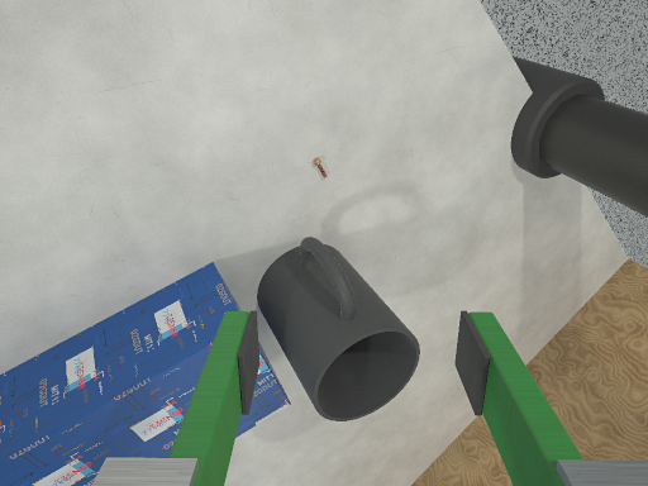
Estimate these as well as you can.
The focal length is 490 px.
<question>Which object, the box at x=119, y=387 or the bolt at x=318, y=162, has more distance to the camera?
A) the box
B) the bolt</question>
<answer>B</answer>
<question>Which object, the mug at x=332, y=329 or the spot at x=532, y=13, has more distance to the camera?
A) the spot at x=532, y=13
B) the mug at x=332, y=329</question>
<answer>A</answer>
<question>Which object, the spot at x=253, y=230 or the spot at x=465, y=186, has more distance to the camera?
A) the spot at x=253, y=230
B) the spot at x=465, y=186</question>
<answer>B</answer>
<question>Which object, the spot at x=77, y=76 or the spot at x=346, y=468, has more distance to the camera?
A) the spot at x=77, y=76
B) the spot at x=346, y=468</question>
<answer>B</answer>
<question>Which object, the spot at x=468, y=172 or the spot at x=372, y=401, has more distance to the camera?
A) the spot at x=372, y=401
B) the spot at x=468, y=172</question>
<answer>B</answer>
